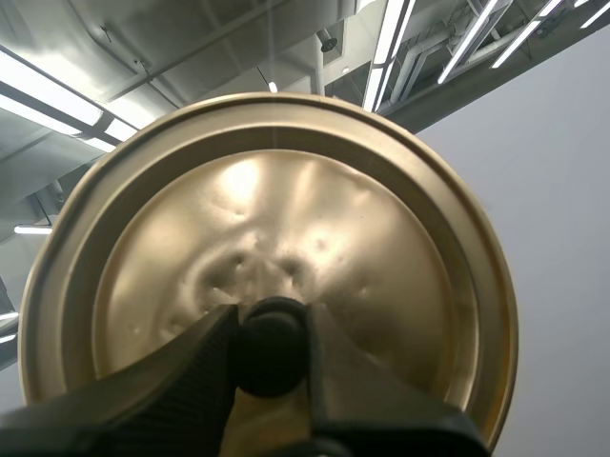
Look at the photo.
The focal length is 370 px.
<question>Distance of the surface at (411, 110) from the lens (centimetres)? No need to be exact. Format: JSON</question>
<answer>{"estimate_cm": 357}</answer>
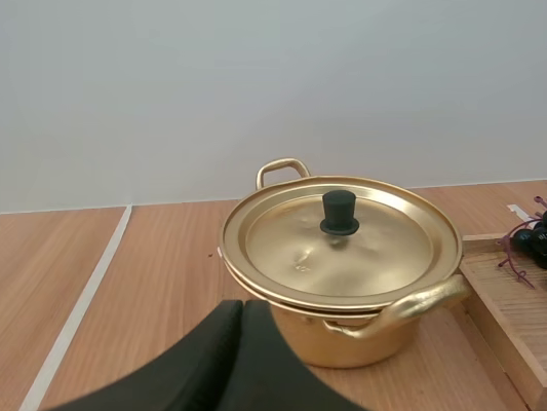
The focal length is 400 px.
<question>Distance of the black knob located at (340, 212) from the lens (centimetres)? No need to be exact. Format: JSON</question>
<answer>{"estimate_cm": 27}</answer>
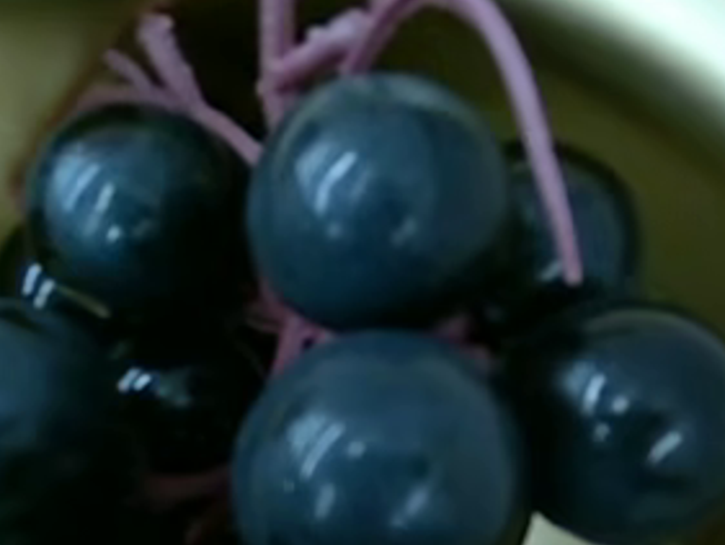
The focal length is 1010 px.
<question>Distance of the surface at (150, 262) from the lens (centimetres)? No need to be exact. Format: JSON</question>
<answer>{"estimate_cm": 9}</answer>
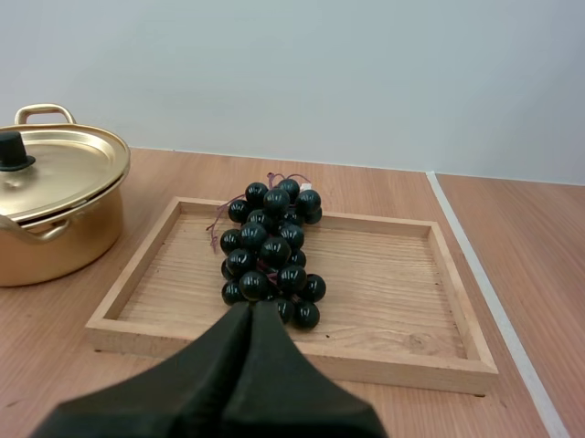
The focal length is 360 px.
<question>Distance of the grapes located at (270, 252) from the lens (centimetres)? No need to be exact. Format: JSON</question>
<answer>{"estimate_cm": 25}</answer>
